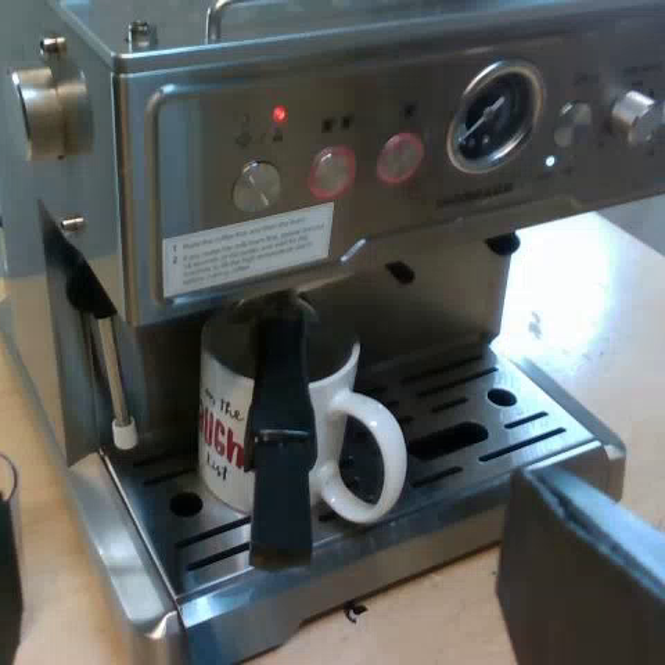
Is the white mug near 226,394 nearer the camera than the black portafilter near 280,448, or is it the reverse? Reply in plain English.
Comparing the white mug near 226,394 and the black portafilter near 280,448, the smaller distance from the camera belongs to the black portafilter.

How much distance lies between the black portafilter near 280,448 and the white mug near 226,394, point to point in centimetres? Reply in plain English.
The distance separating the black portafilter near 280,448 and the white mug near 226,394 is roughly 11.1 centimetres.

